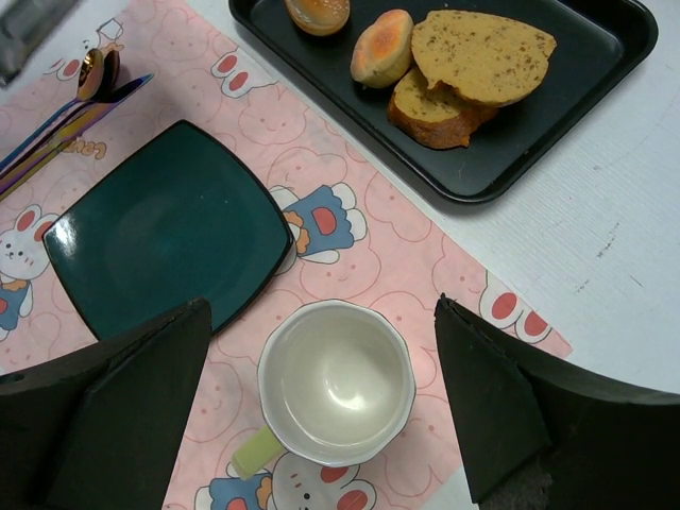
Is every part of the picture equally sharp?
No, most of it is fairly clear, but the greyish object in the top left corner is blurred.
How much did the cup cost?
The photo can't show that.
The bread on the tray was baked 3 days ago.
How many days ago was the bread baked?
3 days ago.
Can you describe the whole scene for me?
A pink cartoon-patterned cloth lies on a white surface, with an empty dark green plate, a white cup and some shiny colourful cutlery on it. A black tray holding pieces of bread sits at the top, partly over the cloth. Two dark gripper fingers reach in from the lower corners.
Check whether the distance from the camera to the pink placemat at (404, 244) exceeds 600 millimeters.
no
